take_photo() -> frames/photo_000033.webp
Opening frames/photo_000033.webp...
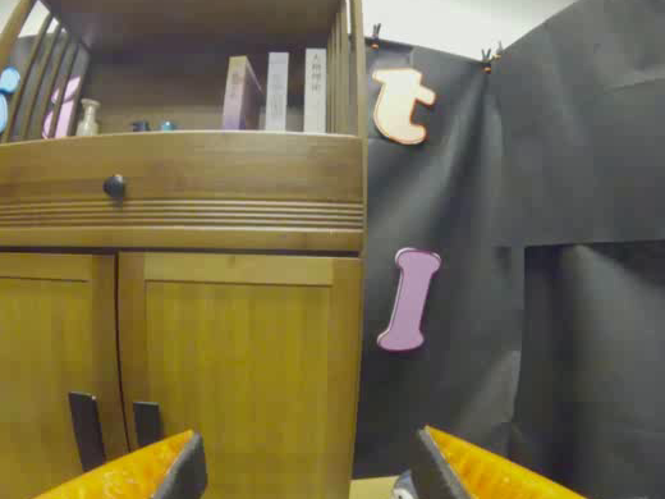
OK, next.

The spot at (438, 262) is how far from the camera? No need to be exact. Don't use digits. One hundred eleven centimetres.
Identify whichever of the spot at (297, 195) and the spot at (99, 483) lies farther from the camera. The spot at (297, 195).
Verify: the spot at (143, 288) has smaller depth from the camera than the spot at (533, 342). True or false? True.
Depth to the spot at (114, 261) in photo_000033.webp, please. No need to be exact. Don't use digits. Forty-two centimetres.
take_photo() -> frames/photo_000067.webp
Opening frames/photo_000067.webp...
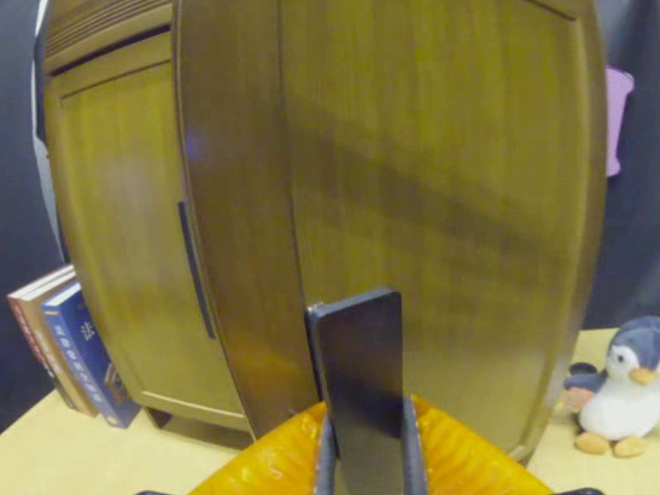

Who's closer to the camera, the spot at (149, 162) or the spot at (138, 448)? The spot at (149, 162).
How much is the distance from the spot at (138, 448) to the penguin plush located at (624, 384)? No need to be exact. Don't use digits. Seventy-three centimetres.
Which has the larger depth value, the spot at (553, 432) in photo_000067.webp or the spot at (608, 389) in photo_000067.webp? The spot at (553, 432) in photo_000067.webp.
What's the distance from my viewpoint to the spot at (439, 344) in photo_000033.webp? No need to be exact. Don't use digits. One hundred ten centimetres.
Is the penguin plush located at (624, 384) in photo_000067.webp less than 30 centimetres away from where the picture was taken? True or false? False.
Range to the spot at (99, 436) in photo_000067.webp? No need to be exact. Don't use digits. Fifty-one centimetres.
